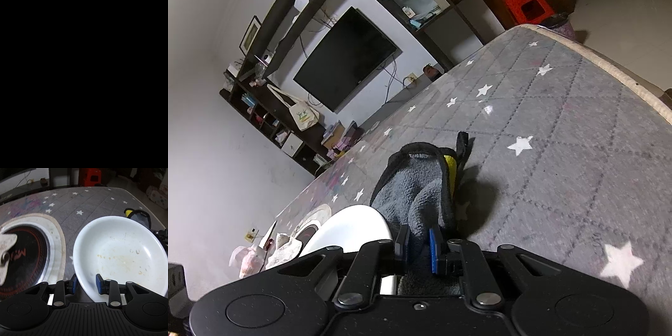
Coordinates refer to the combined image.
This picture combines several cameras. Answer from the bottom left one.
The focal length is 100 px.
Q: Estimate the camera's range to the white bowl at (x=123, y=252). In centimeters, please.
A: 20.7
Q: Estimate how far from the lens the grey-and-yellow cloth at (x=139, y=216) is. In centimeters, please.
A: 25.2
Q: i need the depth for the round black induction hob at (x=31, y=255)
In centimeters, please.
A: 19.9
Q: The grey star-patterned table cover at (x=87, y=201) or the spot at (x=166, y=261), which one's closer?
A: spot at (x=166, y=261)
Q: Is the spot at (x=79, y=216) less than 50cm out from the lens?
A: Yep
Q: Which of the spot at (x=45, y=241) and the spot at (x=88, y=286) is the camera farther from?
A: spot at (x=45, y=241)
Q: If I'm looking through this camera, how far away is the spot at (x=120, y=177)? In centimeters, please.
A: 301.3
